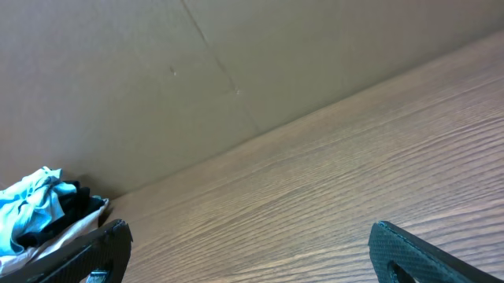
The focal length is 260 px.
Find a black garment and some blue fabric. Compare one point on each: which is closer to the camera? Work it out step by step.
Black garment: at (79, 205), depth: about 64.3 cm
Blue fabric: at (30, 207), depth: about 53.5 cm
Compare the depths: 53.5 < 64.3
Closer: blue fabric
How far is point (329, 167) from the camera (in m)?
0.410
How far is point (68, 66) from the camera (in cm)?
57.3
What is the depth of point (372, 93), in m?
0.544
